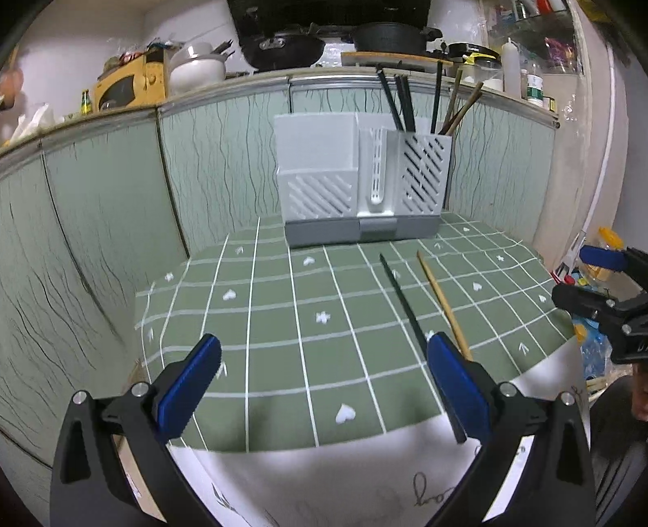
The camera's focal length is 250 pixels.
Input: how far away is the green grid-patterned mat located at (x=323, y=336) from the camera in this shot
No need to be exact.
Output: Close to 9 inches.
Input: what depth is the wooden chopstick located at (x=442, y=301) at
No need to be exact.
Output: That's 10 inches.
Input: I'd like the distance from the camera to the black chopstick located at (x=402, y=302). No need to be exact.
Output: Maybe 10 inches.
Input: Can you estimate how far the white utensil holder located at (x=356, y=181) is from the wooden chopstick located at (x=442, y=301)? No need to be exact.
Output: Around 7 inches, point to point.
